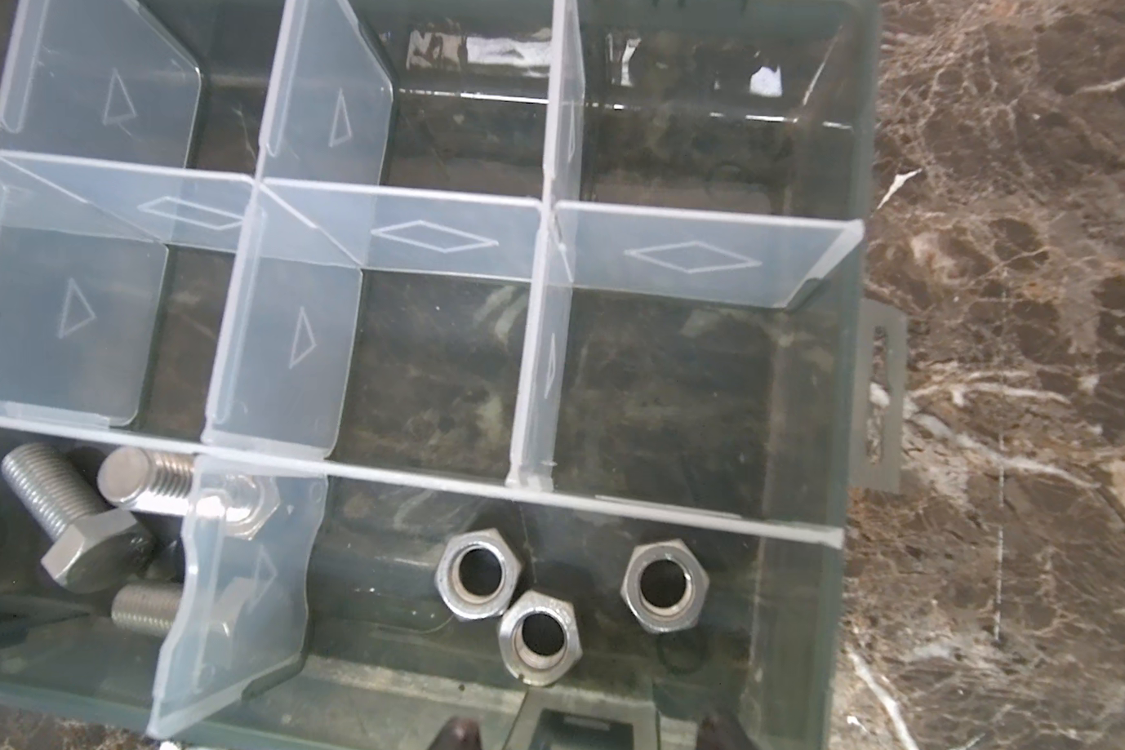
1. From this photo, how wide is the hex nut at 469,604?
2.6 centimeters
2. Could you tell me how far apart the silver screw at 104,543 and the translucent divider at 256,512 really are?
6.1 centimeters
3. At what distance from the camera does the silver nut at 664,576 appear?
17.3 centimeters
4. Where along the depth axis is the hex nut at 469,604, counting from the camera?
16.2 centimeters
